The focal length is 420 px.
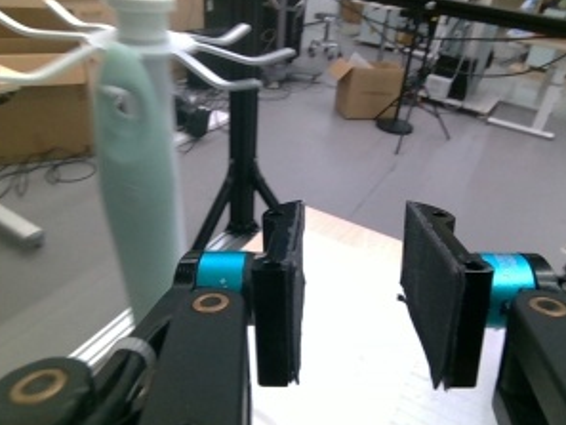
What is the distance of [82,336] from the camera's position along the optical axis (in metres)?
1.30

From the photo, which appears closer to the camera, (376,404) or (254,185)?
(376,404)

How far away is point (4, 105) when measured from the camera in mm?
1994

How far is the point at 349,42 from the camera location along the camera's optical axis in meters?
4.52

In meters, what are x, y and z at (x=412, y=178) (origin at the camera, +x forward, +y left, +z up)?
(2.345, -0.752, 0.199)

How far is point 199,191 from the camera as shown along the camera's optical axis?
2062mm

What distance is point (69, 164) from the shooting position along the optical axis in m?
2.17

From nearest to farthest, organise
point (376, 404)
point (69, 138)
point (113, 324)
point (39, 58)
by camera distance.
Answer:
1. point (376, 404)
2. point (113, 324)
3. point (39, 58)
4. point (69, 138)

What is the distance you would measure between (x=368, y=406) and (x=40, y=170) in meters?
2.12

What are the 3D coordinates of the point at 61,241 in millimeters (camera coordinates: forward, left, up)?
(1680, 860, -112)

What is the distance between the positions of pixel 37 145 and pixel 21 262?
814 millimetres

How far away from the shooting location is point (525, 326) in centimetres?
6.4

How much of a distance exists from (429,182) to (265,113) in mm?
1301

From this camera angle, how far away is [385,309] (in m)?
0.62

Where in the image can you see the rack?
(140, 46)

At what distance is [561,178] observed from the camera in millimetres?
2496

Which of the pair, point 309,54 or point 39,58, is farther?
point 309,54

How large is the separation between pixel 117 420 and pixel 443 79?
377.0 centimetres
